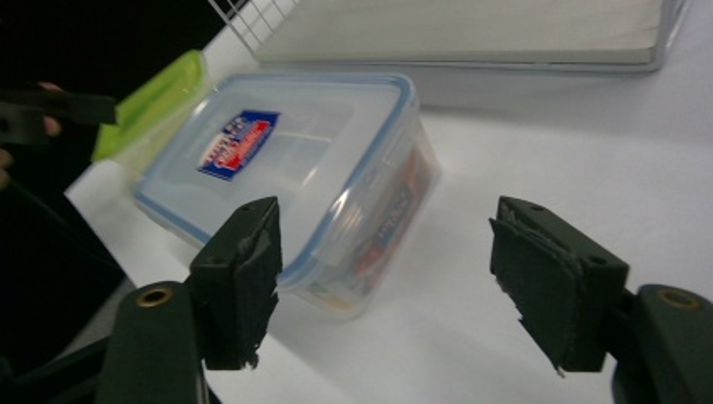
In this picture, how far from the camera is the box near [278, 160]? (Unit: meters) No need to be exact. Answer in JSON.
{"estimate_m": 0.19}
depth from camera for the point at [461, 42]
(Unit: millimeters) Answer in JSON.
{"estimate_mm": 265}
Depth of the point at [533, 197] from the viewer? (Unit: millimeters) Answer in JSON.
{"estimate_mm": 191}
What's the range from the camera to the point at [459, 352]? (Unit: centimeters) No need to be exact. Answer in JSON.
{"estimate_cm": 17}
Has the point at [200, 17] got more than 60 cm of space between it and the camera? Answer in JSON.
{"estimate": true}
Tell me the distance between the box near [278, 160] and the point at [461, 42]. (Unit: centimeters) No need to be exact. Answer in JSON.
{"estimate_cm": 17}
